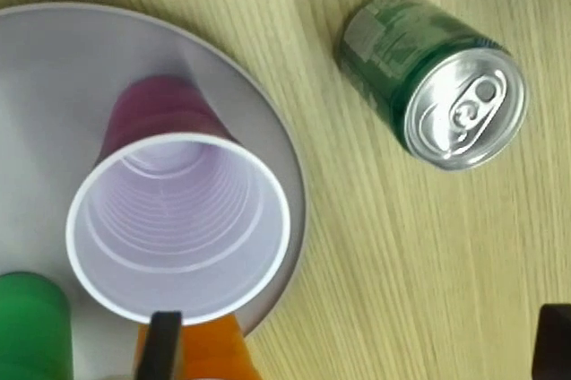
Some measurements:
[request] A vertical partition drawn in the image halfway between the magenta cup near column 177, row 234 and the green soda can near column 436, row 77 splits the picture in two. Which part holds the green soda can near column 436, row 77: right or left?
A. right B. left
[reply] A
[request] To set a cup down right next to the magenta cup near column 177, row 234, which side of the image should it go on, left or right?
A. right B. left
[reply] B
